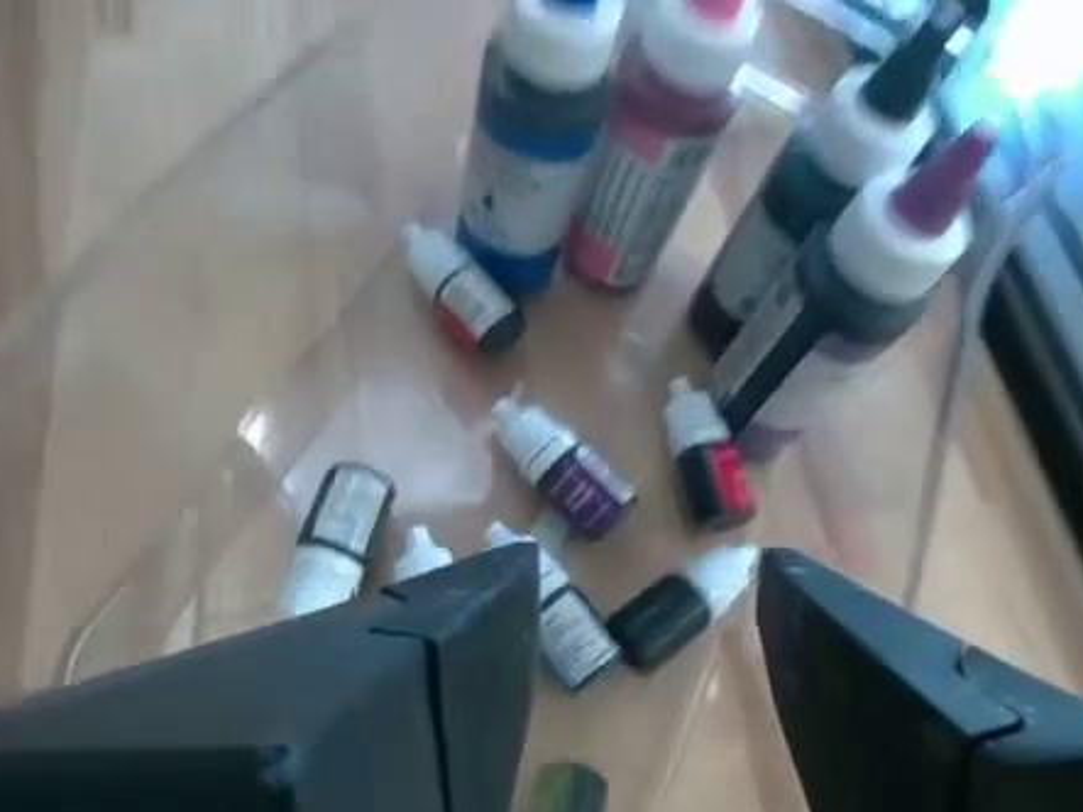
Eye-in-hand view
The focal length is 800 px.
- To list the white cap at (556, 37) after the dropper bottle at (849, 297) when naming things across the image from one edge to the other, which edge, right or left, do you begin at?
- right
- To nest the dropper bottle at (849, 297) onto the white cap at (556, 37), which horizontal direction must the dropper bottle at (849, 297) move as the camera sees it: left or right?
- left
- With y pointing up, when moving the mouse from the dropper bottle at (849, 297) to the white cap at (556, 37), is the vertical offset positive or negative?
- positive
